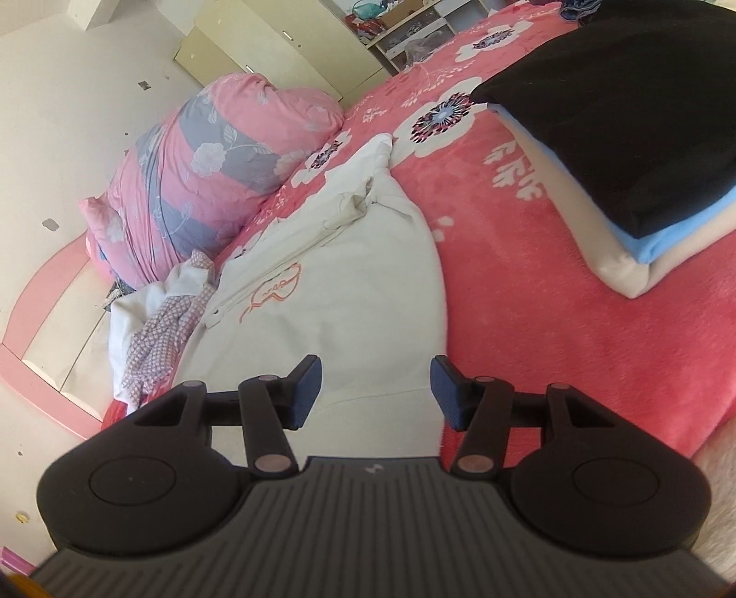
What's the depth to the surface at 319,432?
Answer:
0.220 m
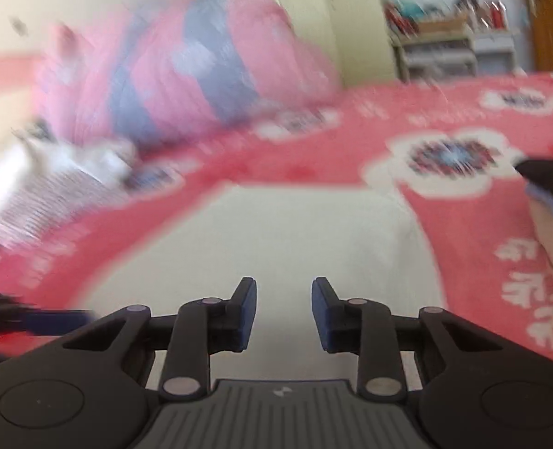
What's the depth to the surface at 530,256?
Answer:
0.202 m
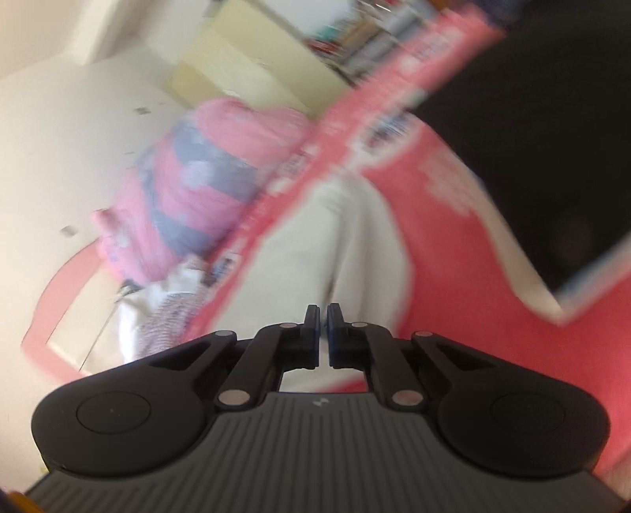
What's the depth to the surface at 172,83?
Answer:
2.092 m
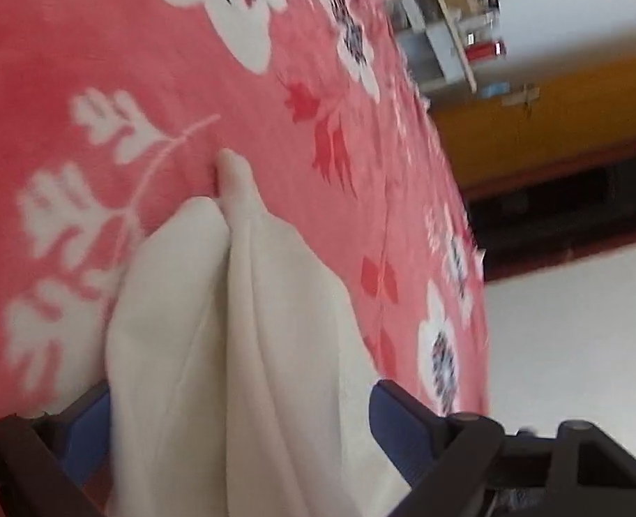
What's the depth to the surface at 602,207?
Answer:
2.917 m
